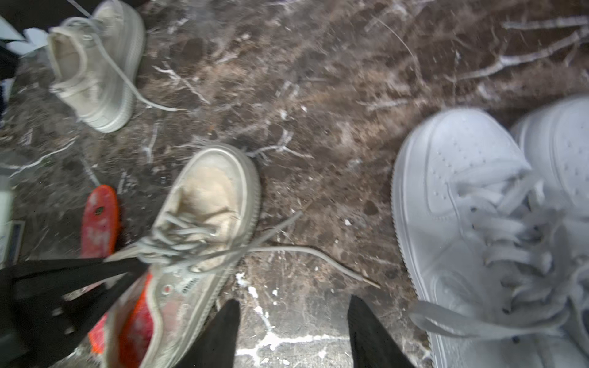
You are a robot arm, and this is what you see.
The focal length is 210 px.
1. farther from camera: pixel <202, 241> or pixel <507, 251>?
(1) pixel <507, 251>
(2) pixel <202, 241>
(2) pixel <202, 241>
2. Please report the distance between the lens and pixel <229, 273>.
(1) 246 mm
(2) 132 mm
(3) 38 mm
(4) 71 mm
(1) 246 mm
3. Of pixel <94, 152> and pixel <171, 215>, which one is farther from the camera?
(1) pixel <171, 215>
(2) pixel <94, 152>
(2) pixel <94, 152>
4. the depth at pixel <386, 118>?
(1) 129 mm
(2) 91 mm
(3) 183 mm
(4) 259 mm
(4) 259 mm
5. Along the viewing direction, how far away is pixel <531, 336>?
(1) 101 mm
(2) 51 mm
(1) 101 mm
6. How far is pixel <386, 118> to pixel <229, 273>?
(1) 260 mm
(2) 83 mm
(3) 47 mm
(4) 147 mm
(1) 260 mm
